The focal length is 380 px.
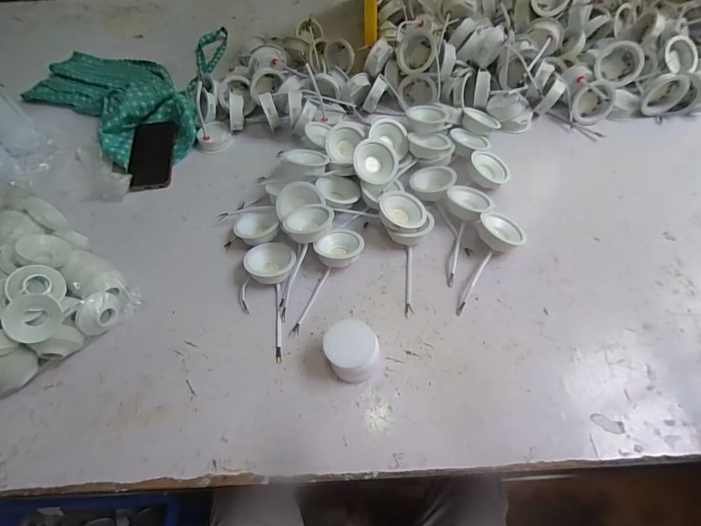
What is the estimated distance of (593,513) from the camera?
3.341 feet

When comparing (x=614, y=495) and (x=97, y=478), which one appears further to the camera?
(x=614, y=495)

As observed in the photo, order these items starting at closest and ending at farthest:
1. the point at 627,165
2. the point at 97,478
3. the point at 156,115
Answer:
the point at 97,478 → the point at 627,165 → the point at 156,115

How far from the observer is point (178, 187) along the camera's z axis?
672mm

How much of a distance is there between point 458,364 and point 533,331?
0.110 meters

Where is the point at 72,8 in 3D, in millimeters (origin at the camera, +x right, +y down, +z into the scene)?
(-743, -680, 1009)

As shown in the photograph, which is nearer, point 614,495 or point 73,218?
point 73,218

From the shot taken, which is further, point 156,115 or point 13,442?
point 156,115

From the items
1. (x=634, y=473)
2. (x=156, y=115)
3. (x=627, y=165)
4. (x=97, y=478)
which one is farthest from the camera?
(x=634, y=473)

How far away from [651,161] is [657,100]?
135 millimetres

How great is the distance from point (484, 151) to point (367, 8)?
33.7 cm

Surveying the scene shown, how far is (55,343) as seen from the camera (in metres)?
0.478

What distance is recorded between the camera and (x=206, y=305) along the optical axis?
537 millimetres

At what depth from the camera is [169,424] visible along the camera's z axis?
1.466 feet

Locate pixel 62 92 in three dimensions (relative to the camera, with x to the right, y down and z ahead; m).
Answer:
(-0.612, -0.363, 0.801)

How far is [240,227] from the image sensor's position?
581 millimetres

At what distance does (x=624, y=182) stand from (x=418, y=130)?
350 mm

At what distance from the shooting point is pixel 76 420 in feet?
1.503

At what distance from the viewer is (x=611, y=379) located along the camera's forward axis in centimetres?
44.6

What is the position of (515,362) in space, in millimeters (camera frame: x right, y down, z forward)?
(204, 123, 464)

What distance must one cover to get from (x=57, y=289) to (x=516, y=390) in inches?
22.95

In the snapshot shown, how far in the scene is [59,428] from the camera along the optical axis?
0.456 metres

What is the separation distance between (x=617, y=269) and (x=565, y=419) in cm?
23.9
